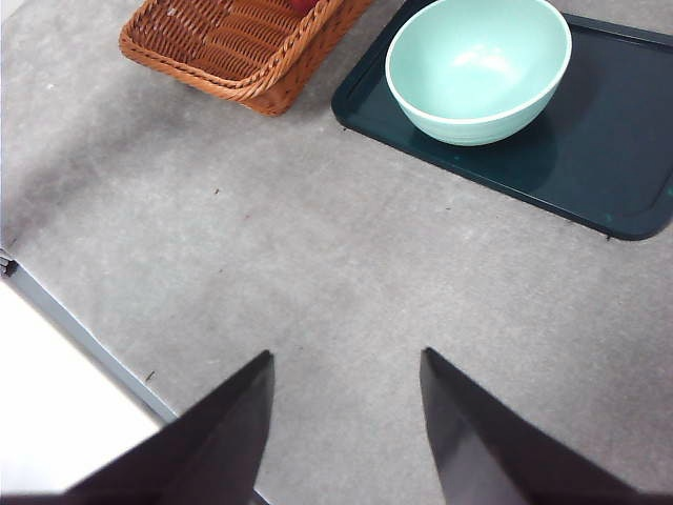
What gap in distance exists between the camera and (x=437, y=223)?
33.8 centimetres

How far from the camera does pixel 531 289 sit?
11.82 inches

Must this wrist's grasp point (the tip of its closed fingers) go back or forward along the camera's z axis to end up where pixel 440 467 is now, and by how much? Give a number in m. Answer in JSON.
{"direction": "back", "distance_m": 0.018}

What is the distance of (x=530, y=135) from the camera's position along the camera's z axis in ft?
1.132

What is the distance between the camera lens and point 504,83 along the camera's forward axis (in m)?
0.361

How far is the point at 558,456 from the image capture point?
7.4 cm

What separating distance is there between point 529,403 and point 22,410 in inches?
14.49

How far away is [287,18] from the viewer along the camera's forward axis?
465 mm

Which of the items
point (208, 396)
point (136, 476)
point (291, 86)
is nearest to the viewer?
point (136, 476)

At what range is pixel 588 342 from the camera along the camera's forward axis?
278mm

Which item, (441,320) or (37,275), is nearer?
(441,320)

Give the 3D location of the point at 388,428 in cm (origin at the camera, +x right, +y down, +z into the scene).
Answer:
(2.7, 10.8, 28.9)

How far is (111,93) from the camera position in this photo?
50.6 cm

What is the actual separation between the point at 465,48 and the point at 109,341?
357 millimetres

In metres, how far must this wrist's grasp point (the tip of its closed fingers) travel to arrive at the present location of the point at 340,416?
0.192

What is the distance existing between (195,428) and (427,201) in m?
0.287

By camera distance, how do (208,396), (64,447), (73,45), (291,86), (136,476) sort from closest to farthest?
(136,476) → (208,396) → (64,447) → (291,86) → (73,45)

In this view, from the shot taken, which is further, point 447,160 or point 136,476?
point 447,160

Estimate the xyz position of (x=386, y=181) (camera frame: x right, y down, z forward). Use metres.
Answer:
(0.032, -0.054, 0.365)

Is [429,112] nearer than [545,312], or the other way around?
[545,312]

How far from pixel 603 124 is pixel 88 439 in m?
0.425

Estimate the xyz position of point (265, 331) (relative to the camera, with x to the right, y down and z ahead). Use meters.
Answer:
(-0.057, 0.058, 0.339)

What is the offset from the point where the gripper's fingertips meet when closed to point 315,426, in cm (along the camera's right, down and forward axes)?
(-1.9, 8.2, 17.8)

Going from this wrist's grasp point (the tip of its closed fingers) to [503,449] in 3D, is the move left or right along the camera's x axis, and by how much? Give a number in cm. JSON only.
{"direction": "right", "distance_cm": 2.4}

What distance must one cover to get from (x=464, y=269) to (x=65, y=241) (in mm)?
352

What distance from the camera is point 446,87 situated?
371 mm

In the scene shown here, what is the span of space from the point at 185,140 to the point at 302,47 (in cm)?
14.7
